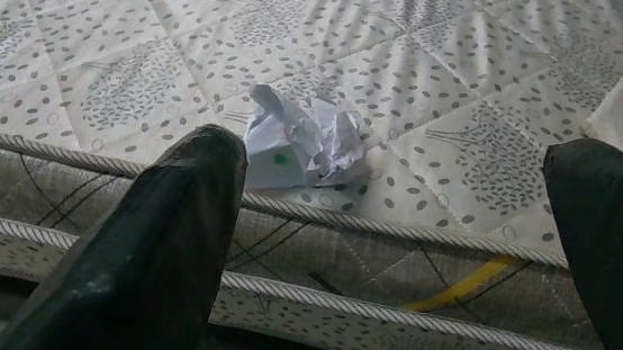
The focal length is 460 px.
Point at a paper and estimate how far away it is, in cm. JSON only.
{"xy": [298, 147], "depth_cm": 28.6}
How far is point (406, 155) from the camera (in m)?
0.350
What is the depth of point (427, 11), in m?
0.474
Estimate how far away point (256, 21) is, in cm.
45.0
